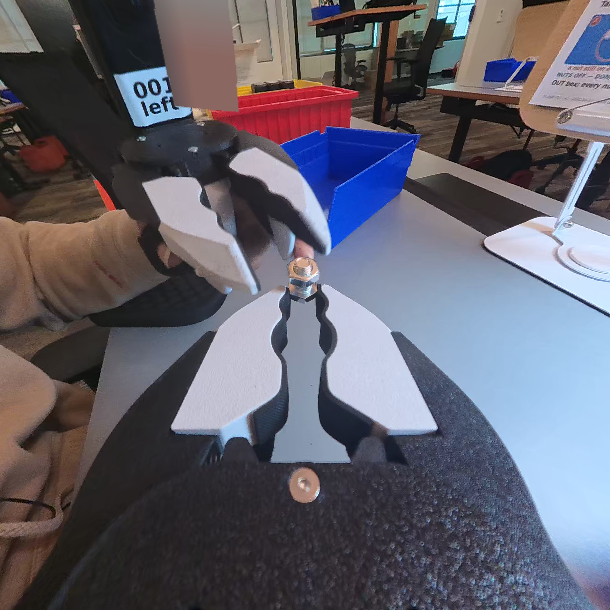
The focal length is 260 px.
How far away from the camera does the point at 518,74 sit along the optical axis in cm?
163.2

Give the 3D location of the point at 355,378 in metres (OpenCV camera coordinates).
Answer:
(0.015, 0.022, 0.076)

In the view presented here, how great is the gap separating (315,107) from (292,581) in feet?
2.999

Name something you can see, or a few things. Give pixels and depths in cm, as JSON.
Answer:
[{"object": "silver bolt", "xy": [302, 284], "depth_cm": 11.6}, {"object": "grey table", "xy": [445, 330], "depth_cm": 28.5}, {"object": "red bin", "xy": [290, 108], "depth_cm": 71.0}]

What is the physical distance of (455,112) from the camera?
181.4 cm

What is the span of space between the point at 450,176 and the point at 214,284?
0.645 metres

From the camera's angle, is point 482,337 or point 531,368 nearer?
point 531,368

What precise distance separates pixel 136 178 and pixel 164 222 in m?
0.049

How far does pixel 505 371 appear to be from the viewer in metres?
0.246

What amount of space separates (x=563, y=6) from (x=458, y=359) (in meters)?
2.119

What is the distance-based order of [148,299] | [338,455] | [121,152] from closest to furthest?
[121,152], [338,455], [148,299]

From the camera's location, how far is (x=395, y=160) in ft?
1.413

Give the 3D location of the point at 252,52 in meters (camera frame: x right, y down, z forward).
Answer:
(-0.234, -1.110, 1.128)

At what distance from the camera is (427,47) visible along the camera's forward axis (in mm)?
2835

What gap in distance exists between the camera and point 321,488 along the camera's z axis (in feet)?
0.162

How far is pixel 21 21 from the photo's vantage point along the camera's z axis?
12.557 feet

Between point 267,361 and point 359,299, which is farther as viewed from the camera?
point 359,299

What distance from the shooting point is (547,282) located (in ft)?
1.065
